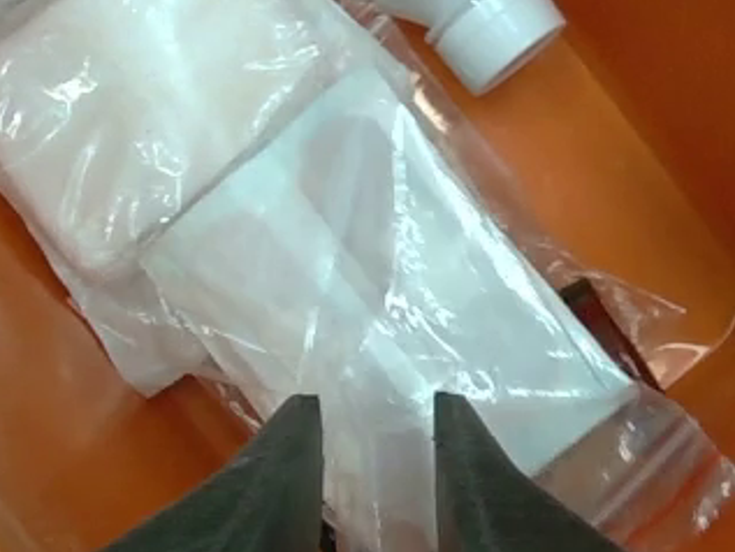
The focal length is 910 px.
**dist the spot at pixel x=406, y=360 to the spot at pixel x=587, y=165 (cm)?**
~9.4 cm

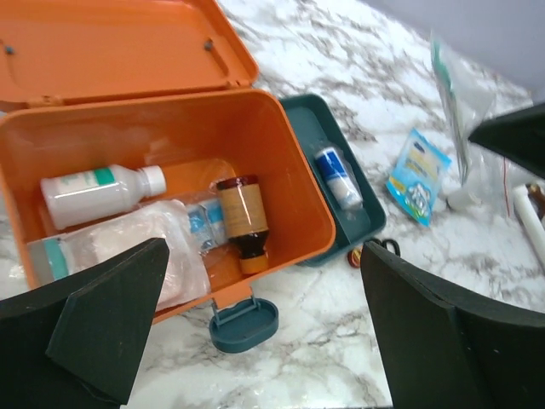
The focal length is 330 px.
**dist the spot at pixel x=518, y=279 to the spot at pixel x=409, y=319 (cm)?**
~64.0 cm

